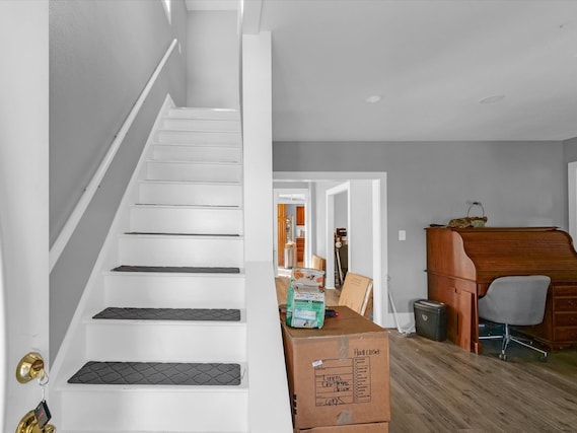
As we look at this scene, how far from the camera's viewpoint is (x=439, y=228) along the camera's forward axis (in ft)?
14.6

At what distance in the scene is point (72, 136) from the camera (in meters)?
1.70

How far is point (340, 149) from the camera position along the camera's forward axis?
16.1 feet

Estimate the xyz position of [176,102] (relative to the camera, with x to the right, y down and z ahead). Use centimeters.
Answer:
(-124, -127, 417)

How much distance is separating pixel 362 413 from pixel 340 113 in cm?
282

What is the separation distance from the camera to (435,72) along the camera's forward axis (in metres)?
2.70

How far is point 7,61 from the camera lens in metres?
0.61

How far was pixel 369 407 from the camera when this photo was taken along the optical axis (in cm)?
160

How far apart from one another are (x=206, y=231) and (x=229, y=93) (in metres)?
3.06

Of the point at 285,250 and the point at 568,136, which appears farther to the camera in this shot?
the point at 285,250

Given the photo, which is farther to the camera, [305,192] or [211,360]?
[305,192]

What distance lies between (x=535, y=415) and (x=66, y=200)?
310 centimetres

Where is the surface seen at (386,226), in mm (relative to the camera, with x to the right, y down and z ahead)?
(1288, 132, 4797)

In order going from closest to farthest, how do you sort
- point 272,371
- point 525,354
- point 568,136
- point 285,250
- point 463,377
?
point 272,371
point 463,377
point 525,354
point 568,136
point 285,250

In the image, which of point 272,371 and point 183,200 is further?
point 183,200

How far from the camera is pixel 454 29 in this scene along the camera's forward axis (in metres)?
2.09

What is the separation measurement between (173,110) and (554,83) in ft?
10.8

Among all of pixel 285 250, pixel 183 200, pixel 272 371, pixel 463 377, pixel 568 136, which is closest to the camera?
pixel 272 371

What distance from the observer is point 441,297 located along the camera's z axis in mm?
4342

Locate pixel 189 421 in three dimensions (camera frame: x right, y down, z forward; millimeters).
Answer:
(-396, 819, 1495)

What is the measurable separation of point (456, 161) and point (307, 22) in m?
3.54

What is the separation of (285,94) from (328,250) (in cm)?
477

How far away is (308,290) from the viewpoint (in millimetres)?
1706
